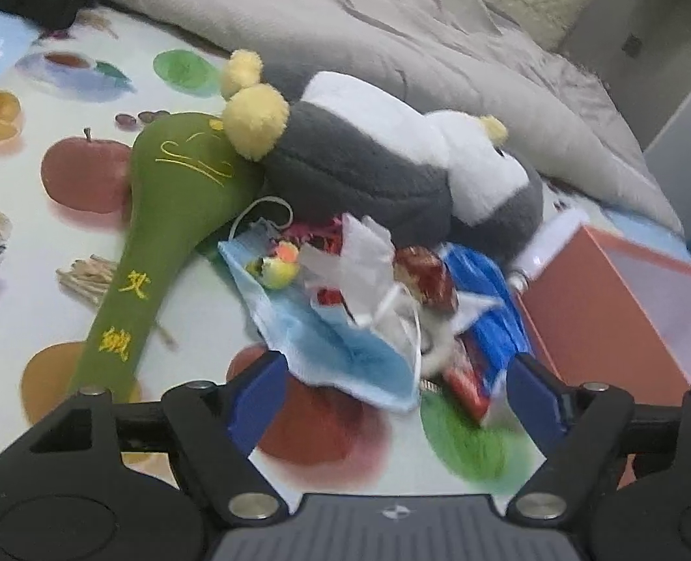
In this photo, of point (127, 313) and point (599, 444), the one closer to the camera is point (599, 444).
The actual distance between point (474, 422) and point (203, 293) is close to eight inches.
The camera sees point (500, 370) at a depth of thirteen inches.
In terms of distance to the camera, between point (27, 286) and point (203, 293) the larger belongs to point (203, 293).
The picture puts point (474, 422) at a depth of thirteen inches.
The actual distance between point (27, 286) and point (127, 313) is close to three inches.
The direct distance between point (500, 370) and point (599, 444) works out to ten inches.
